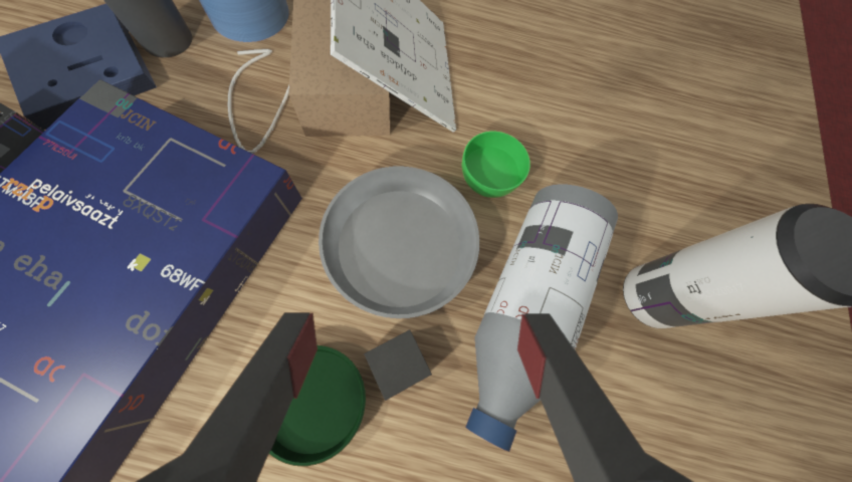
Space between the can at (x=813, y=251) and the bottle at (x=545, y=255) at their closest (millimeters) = 36mm
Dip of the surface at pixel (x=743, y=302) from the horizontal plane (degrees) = 90°
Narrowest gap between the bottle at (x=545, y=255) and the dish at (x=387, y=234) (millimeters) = 20mm
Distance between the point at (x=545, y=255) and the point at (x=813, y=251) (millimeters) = 126mm
